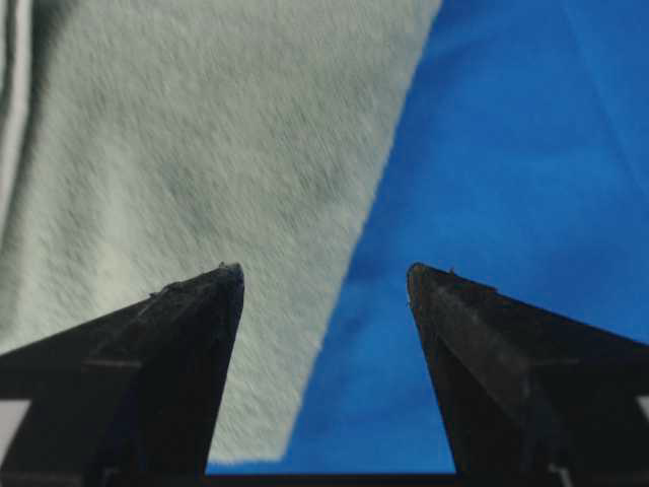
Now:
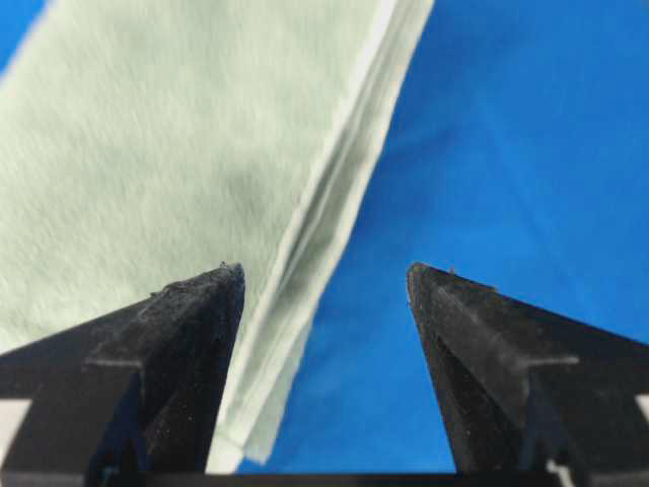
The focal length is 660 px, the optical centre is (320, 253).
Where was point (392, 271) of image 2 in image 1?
[433, 215]
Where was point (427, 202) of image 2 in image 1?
[476, 120]
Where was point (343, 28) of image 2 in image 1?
out of view
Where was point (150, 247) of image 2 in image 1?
[128, 224]
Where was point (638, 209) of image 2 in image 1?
out of view
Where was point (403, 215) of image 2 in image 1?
[446, 140]
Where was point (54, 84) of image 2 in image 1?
out of view
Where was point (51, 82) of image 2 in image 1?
out of view
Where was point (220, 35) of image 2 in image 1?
out of view
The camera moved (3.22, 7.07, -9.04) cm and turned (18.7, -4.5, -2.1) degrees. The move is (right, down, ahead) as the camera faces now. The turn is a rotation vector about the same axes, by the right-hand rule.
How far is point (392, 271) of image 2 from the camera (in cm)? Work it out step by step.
Same point in image 1: (433, 215)
Lens distortion: small
Corrected for the turn = (433, 215) rotated by (-18.7, 4.5, 2.1) degrees = (490, 442)
Shift in y = 442 - 271 = 171 px
Pixels from centre = 442 - 253 = 189 px
Depth = (focal length × move down - pixels from centre × move ahead) / shift = (660 × 7.07 - 189 × (-9.04)) / 171 = (4666.2 - (-1708.56)) / 171 = 6374.76 / 171 = 37.3 cm
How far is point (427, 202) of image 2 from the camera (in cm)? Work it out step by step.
Same point in image 1: (476, 120)
Lens distortion: small
Corrected for the turn = (476, 120) rotated by (-18.7, 4.5, 2.1) degrees = (531, 344)
Shift in y = 344 - 202 = 142 px
Pixels from centre = 344 - 253 = 91 px
Depth = (focal length × move down - pixels from centre × move ahead) / shift = (660 × 7.07 - 91 × (-9.04)) / 142 = (4666.2 - (-822.64)) / 142 = 5488.84 / 142 = 38.7 cm
